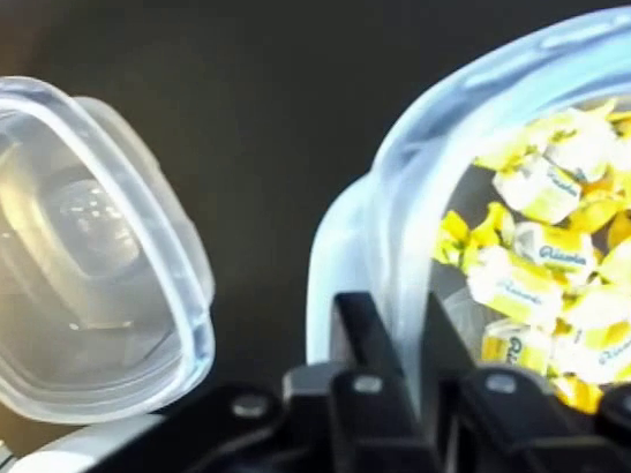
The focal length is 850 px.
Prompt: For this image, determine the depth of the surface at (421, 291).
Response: roughly 16.0 centimeters

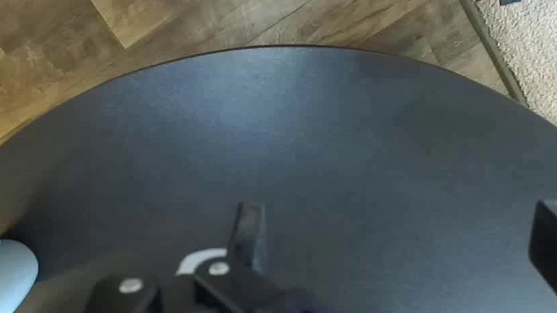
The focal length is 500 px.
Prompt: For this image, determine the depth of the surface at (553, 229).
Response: roughly 14.0 centimeters

